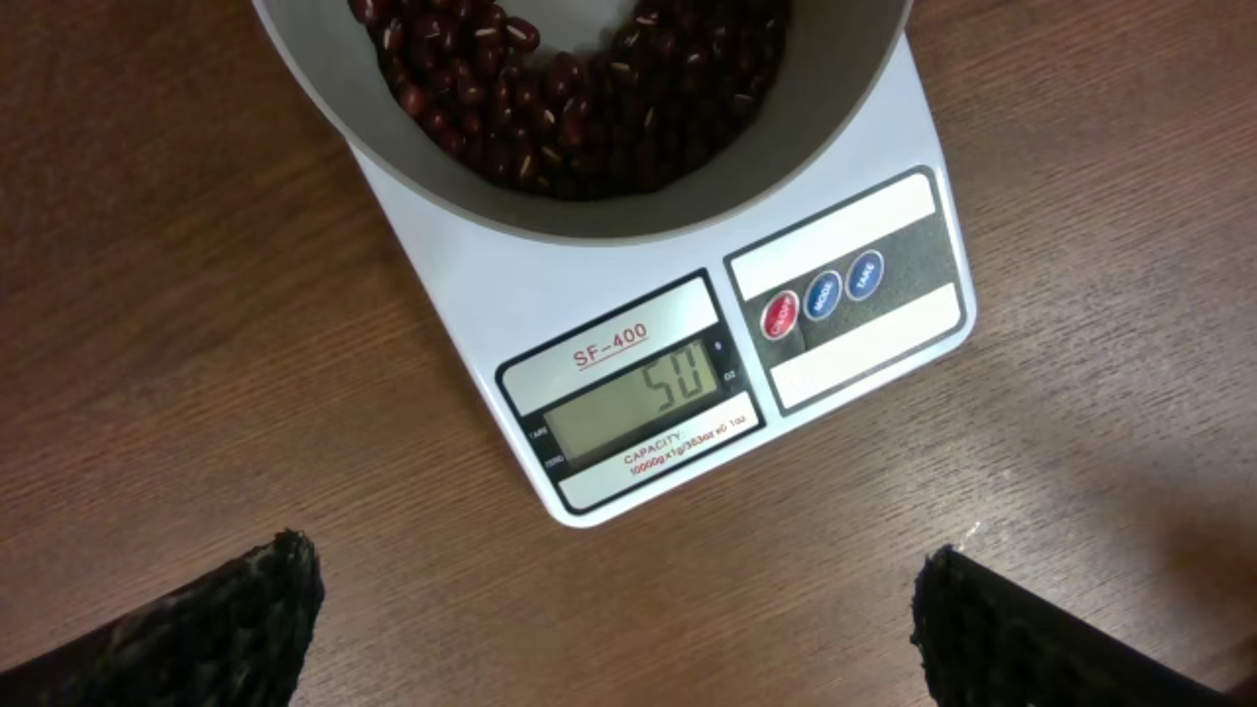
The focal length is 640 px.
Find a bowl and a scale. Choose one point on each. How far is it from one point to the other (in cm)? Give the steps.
Bowl: at (845, 30), depth ~ 13.7 cm
Scale: at (656, 352), depth ~ 19.0 cm
Offset in the image plane ~ 8.0 cm
Depth offset = 19.0 - 13.7 = 5.3 cm
Total distance = sqrt(offset in the image plane**2 + depth offset**2) = sqrt(8.0**2 + 5.3**2) = 9.6 cm
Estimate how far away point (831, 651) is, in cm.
24.1
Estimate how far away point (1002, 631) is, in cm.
7.6
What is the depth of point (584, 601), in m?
0.224
